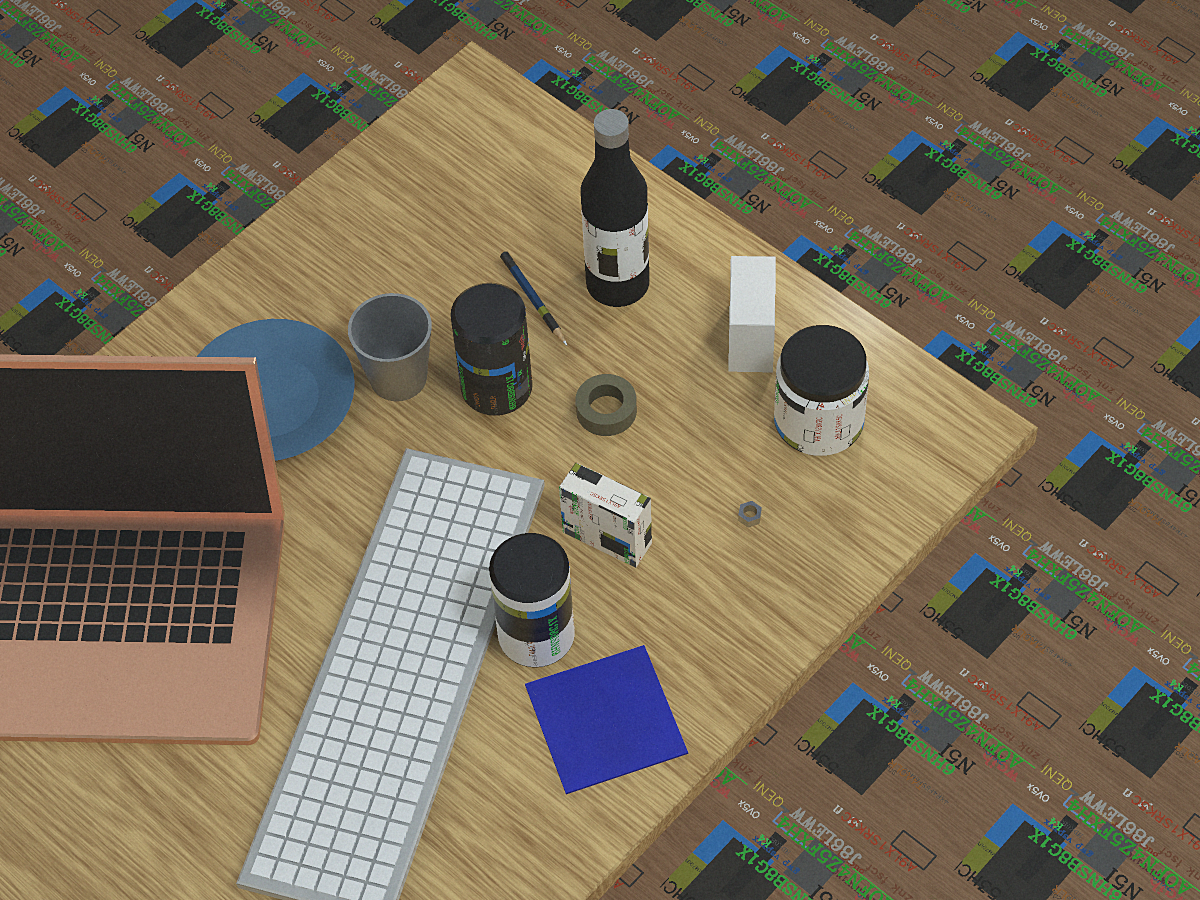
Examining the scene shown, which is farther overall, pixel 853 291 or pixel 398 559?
pixel 853 291

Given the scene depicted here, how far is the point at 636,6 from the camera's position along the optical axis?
362.7 cm

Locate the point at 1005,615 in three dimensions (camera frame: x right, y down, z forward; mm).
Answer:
(495, 202, 3074)

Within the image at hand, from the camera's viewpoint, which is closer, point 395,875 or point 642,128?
point 395,875

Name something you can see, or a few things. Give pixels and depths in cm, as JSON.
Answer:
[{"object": "pencil", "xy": [532, 295], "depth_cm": 235.8}, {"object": "box", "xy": [752, 314], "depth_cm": 225.6}]

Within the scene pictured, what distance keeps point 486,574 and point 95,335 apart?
4.311 ft

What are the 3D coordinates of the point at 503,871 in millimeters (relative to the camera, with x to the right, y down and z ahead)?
(-79, 344, 2057)

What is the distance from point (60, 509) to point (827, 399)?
68.4 centimetres

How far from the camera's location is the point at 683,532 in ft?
7.298

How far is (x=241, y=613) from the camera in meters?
2.180

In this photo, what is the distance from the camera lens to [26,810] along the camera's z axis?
209.9cm

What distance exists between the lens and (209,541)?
7.281 feet

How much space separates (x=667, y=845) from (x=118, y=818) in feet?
3.188

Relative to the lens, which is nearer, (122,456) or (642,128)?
(122,456)

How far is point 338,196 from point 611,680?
1.944 ft

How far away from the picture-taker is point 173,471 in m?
2.187

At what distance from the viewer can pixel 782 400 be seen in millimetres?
2219

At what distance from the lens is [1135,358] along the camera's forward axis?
327.1cm
